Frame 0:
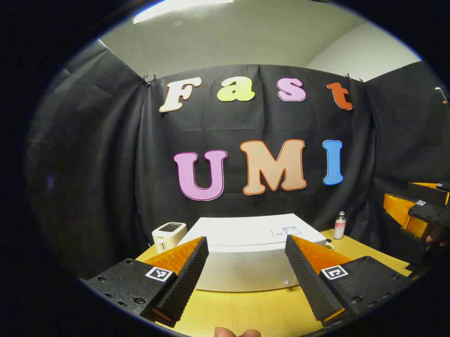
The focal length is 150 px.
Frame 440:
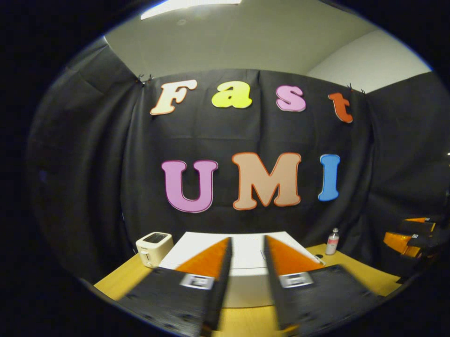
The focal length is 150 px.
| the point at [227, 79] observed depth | 80.3 cm |
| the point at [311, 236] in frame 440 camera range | 67.6 cm |
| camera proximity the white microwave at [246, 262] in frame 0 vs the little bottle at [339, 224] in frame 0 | the white microwave |
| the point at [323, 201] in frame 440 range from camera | 68.7 cm |
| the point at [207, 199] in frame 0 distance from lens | 79.3 cm |
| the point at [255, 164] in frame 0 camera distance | 76.5 cm |
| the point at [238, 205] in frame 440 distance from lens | 71.3 cm |
